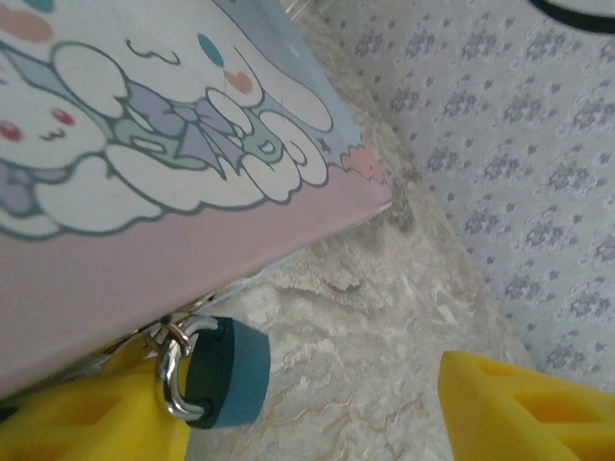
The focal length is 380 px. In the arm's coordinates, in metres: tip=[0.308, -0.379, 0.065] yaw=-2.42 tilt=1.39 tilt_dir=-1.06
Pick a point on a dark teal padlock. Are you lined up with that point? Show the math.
Dark teal padlock: pixel (227, 381)
Spot straight below the gripper: (198, 425)
Gap right in the image ≈ -0.022 m (as if seen from straight overhead; perspective puts the point's pixel right of the landing spot)
Gap up in the image ≈ -0.010 m (as if seen from straight overhead; perspective puts the point's pixel above the landing spot)
Image right, in the arm's axes = (cos(yaw), sin(yaw)) = (cos(-2.42), sin(-2.42)) = (-0.751, -0.661)
Image up, in the arm's axes = (-sin(yaw), cos(yaw)) = (0.661, -0.751)
Move = gap right · image right + gap up · image up = -0.022 · (-0.751, -0.661) + (-0.010) · (0.661, -0.751) = (0.010, 0.022) m
Goal = tip + move = (0.308, -0.379) + (0.010, 0.022) = (0.318, -0.357) m
Distance to move = √(0.010² + 0.022²) = 0.024 m
Lined up (within 0.02 m)? 0.024 ≥ 0.02, so no
